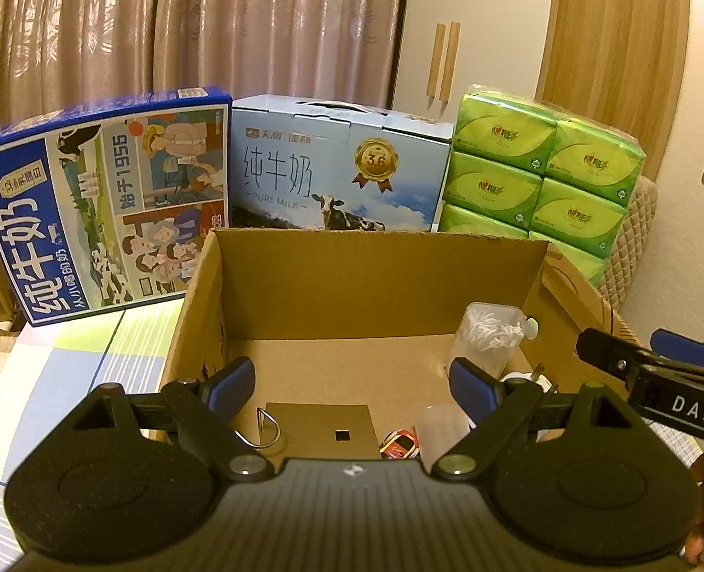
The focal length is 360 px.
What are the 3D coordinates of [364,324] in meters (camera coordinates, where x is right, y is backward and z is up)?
(0.012, -0.357, -0.039)

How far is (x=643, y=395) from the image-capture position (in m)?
0.109

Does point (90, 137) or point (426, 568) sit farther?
point (90, 137)

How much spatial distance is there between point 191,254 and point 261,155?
137 millimetres

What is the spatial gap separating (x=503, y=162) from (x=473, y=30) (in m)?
0.481

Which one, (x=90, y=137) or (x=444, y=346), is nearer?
(x=90, y=137)

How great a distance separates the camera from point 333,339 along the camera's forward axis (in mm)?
364

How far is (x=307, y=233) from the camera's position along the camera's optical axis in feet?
0.932

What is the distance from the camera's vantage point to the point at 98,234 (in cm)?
29.0

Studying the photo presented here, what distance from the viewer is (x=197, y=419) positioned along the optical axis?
7.5 cm

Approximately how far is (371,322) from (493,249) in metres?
0.141

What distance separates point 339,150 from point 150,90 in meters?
1.077

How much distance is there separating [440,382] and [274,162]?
297mm

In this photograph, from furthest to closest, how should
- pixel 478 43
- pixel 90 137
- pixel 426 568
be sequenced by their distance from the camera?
1. pixel 478 43
2. pixel 90 137
3. pixel 426 568

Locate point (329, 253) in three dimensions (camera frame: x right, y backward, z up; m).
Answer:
(-0.018, -0.298, 0.027)

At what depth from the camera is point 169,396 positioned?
0.085 metres

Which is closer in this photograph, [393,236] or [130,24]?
[393,236]

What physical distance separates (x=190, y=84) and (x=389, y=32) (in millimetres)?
723

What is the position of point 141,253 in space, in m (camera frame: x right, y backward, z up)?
(-0.221, -0.328, 0.033)

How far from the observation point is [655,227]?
67.1 centimetres

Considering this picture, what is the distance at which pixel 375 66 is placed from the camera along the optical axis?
1127 millimetres

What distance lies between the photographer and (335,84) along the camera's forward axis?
1126 mm

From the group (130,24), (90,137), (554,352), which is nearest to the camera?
(90,137)
